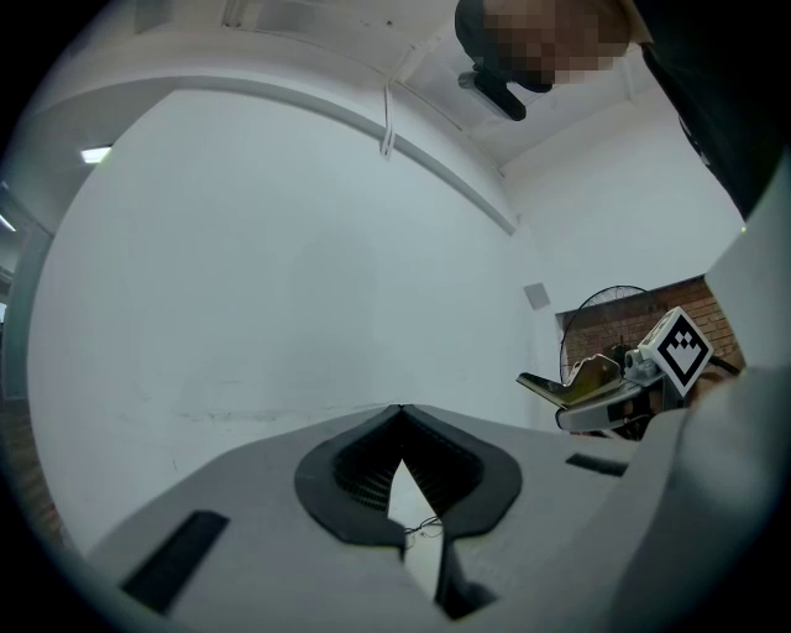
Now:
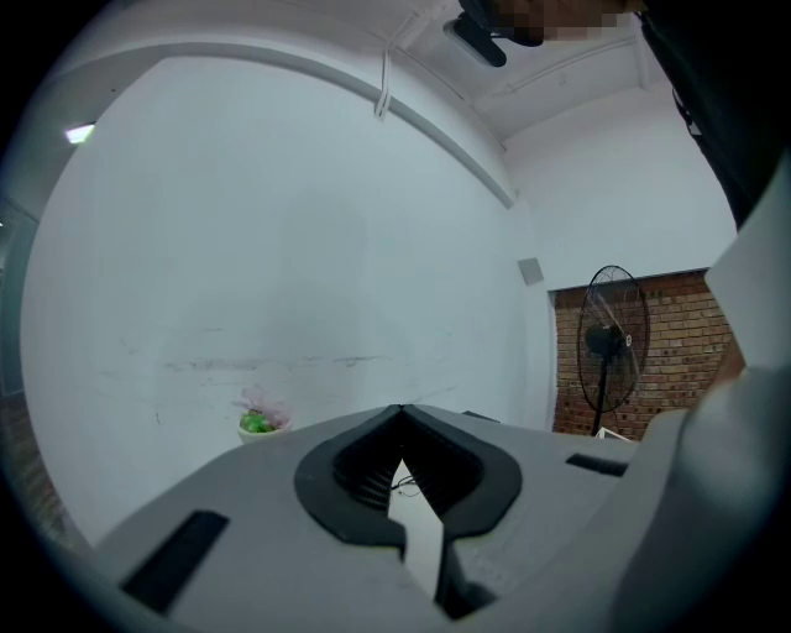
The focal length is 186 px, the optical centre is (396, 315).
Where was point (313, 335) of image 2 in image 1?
[331, 384]
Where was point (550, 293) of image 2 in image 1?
[558, 316]
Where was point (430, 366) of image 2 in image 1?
[446, 405]
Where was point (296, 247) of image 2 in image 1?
[311, 296]
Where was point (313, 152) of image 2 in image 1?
[324, 196]
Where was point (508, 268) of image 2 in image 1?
[514, 296]
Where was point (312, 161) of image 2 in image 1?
[323, 205]
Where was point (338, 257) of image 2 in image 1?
[353, 304]
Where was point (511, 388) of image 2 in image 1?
[524, 416]
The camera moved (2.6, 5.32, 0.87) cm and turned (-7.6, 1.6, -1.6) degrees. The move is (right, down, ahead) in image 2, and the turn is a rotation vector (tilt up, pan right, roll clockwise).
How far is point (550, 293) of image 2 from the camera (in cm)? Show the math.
In image 1: (558, 316)
Lens distortion: too large to triangulate
Depth ≈ 121.8 cm
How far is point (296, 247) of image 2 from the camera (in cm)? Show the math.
In image 1: (311, 296)
Lens distortion: too large to triangulate
Depth ≈ 39.1 cm
